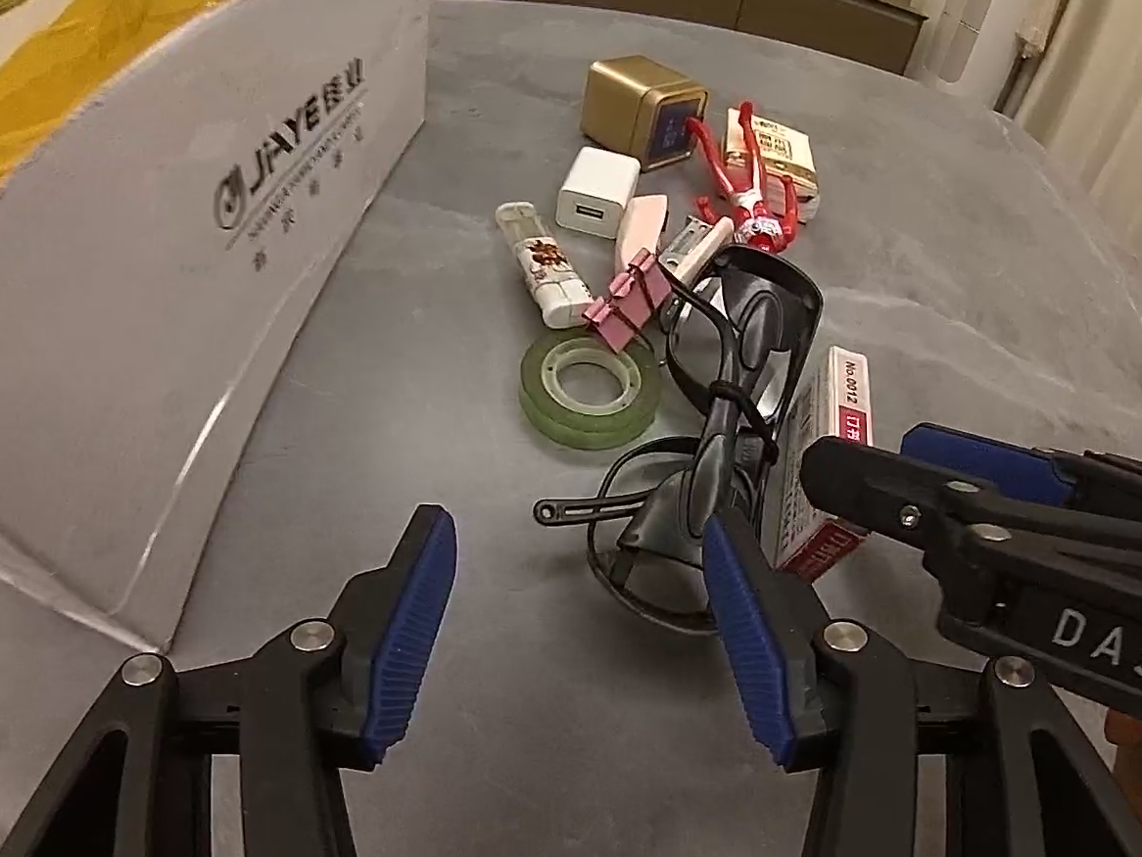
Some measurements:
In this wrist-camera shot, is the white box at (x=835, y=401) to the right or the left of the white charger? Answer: right
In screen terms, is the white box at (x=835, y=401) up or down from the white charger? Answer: down
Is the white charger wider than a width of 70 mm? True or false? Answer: false
